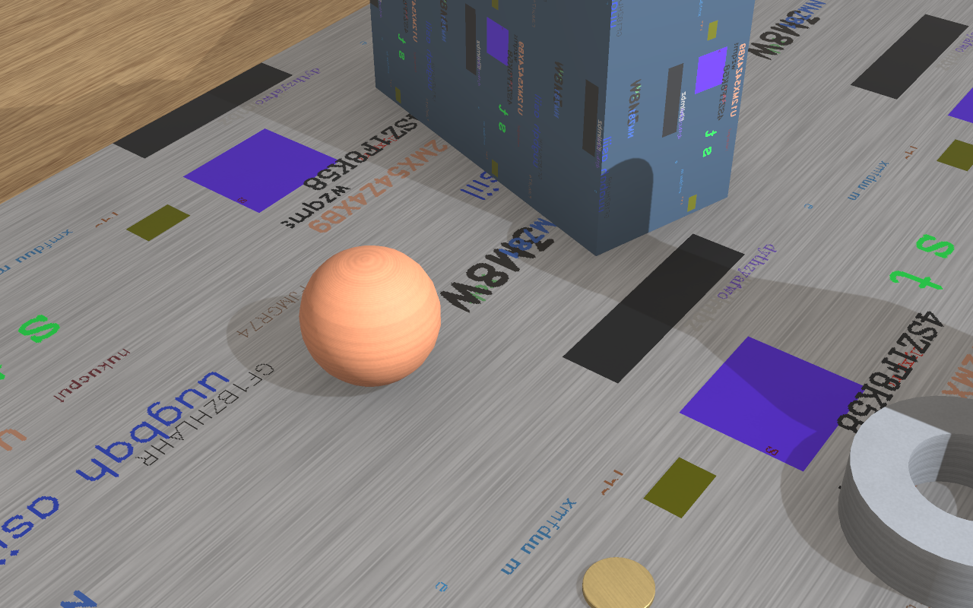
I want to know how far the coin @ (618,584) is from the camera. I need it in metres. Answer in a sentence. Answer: Along the camera's viewing axis, the coin @ (618,584) is 0.326 metres out.
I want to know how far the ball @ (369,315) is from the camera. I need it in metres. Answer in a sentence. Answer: Along the camera's viewing axis, the ball @ (369,315) is 0.360 metres out.
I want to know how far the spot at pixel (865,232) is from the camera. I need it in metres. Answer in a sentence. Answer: Along the camera's viewing axis, the spot at pixel (865,232) is 0.450 metres out.
